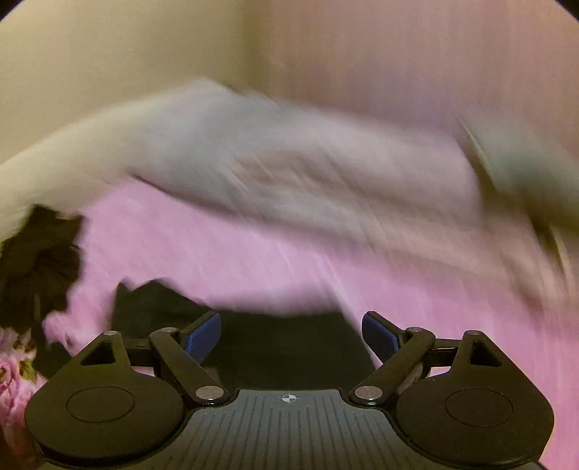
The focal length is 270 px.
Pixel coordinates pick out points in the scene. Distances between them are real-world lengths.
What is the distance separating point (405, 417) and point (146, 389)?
0.198 feet

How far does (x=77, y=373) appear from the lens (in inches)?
2.03

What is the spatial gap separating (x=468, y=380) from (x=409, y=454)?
0.030m

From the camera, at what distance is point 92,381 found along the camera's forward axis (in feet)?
0.164

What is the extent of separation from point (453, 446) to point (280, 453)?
3.4cm

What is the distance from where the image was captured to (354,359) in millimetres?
312

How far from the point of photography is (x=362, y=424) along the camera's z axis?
0.151 feet

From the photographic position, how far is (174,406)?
0.161ft

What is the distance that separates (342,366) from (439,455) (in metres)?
0.296

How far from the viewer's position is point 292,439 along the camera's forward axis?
4.3cm

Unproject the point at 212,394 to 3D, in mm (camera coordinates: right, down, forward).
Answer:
(-18, 35, 56)

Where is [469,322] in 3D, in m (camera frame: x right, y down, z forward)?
(0.300, 0.122, 0.356)

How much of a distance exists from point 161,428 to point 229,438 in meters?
0.014

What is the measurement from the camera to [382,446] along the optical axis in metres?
0.039

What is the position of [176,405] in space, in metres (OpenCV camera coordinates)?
(-0.025, 0.036, 0.050)

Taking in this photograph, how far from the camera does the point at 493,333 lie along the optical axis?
1.097ft

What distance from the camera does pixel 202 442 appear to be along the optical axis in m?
0.040
